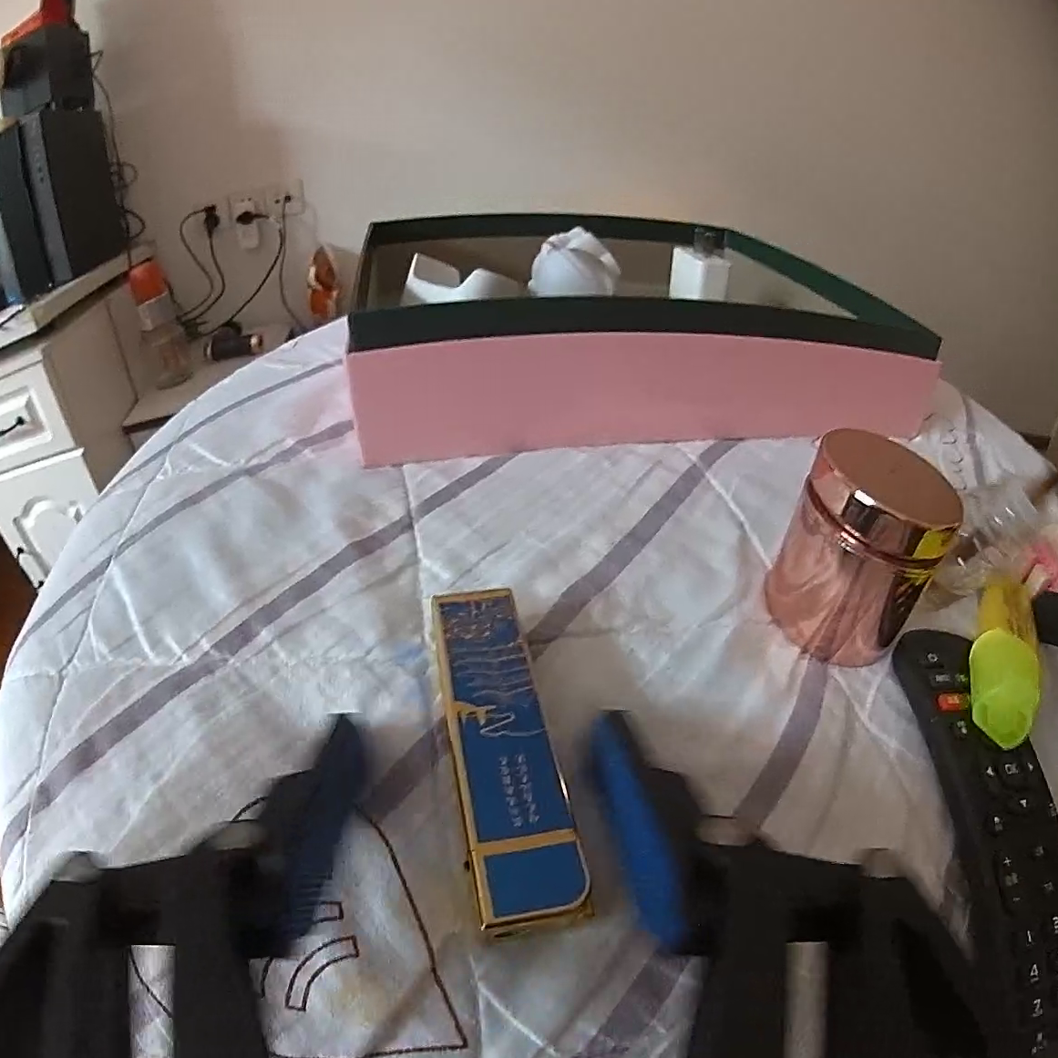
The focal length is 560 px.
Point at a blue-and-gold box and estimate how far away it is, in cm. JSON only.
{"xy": [529, 873], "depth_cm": 8.7}
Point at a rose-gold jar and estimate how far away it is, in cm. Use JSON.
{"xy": [874, 523], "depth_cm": 10.6}
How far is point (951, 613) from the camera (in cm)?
13.7
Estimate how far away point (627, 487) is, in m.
0.19
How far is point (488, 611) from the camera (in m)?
0.13
